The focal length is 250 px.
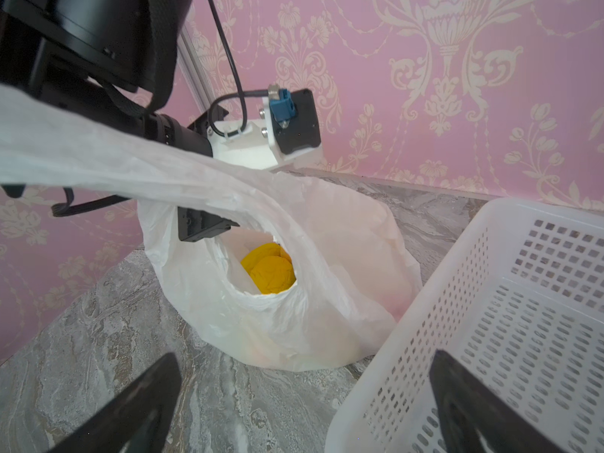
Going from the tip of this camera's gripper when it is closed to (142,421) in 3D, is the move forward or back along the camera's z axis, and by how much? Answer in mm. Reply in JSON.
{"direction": "back", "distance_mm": 18}

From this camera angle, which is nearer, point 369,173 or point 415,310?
point 415,310

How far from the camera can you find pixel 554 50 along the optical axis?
12.66 inches

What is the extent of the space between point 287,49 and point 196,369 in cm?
56.1

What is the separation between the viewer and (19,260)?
0.490 metres

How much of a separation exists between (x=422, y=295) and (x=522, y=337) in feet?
0.509

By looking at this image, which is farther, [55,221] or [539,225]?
[55,221]

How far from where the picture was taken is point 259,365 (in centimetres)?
34.1

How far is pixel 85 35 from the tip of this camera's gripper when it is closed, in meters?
0.164

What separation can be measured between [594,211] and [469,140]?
0.217m

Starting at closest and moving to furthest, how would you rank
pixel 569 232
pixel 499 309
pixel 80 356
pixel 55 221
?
pixel 569 232 < pixel 499 309 < pixel 80 356 < pixel 55 221

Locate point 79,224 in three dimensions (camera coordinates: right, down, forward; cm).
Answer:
(-48.2, -0.5, 55.3)

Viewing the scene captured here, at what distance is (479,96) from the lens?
393 mm

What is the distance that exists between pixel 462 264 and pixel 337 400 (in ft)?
0.670

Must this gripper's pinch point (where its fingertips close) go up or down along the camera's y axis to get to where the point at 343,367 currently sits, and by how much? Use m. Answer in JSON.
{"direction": "down", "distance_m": 0.118}

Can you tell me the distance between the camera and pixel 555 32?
12.28 inches

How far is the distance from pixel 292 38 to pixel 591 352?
61.5 cm

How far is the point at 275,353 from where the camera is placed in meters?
0.312

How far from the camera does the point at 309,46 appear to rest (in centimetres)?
48.5

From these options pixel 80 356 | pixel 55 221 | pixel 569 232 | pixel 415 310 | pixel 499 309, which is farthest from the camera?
pixel 55 221

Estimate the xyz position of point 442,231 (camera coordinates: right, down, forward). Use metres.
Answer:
(0.240, 0.007, 0.432)

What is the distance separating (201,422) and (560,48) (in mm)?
632

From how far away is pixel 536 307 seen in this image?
0.315 meters

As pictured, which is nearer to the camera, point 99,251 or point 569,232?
point 569,232

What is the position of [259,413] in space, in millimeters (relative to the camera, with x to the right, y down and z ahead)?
(-51, 211, 311)

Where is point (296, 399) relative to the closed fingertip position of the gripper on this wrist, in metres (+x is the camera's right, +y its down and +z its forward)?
(-0.006, 0.147, 0.217)

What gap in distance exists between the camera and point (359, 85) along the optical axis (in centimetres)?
48.1
